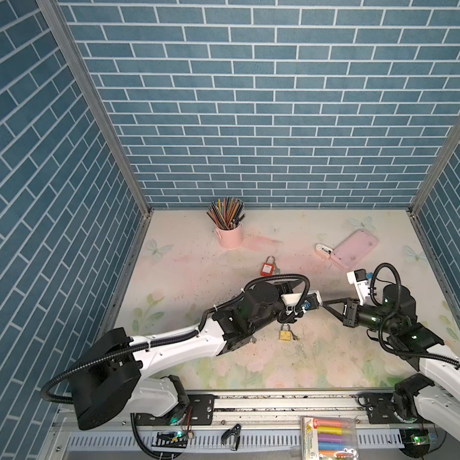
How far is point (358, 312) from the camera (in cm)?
70.8
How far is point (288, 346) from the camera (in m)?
0.864
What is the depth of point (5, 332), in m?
0.596
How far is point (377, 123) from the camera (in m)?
0.969
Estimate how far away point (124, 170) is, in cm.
109.6
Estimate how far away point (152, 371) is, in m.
0.470
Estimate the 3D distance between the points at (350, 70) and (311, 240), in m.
0.591
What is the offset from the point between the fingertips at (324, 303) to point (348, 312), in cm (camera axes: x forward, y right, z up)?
-5.6, 5.1, -0.9
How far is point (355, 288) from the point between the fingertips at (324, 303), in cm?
10.5
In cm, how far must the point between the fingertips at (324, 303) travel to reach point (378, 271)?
17.5
